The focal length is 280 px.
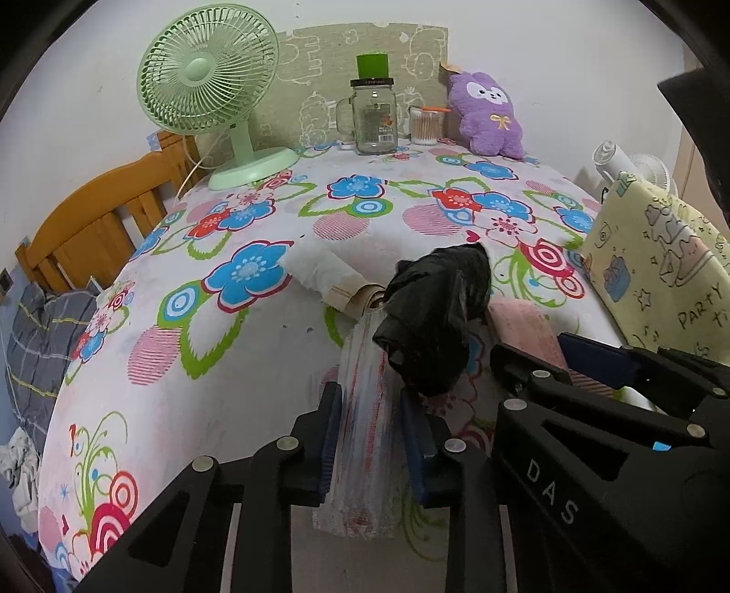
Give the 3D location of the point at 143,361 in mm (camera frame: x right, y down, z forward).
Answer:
(-168, 32, 159)

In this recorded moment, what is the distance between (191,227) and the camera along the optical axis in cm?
29.8

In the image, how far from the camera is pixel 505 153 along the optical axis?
0.41 m

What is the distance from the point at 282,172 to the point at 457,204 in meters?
0.29

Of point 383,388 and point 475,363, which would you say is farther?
point 475,363

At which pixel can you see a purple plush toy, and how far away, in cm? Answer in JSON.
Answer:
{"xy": [488, 114], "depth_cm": 37.7}

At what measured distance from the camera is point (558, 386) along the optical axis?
7.4cm

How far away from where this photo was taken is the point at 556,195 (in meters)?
0.31

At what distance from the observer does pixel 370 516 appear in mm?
80

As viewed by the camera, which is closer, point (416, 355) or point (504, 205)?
point (416, 355)

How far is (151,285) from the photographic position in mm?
222

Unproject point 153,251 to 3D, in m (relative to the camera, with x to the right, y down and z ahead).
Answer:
(-0.272, -0.086, 0.273)

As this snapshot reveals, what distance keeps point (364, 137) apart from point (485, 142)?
21.7 centimetres

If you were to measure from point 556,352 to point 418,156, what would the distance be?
39.9cm

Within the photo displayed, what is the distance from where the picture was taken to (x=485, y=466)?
0.06m

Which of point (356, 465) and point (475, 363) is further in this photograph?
point (475, 363)

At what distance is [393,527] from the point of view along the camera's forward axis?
0.296 feet
